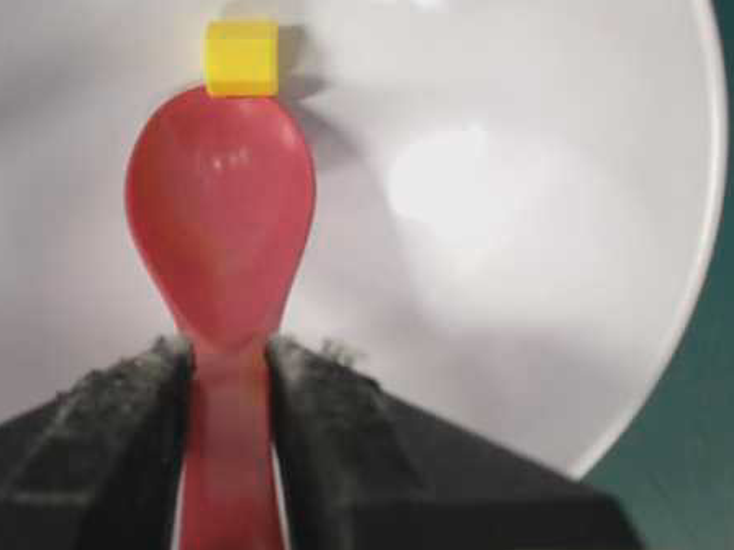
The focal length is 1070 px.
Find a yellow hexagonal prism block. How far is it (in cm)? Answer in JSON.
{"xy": [240, 56], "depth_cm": 19.8}
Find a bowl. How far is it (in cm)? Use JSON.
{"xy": [548, 320], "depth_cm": 19.7}
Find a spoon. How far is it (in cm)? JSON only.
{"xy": [222, 221], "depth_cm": 18.6}
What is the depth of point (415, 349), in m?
0.218
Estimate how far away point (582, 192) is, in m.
0.194
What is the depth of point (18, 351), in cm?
21.1
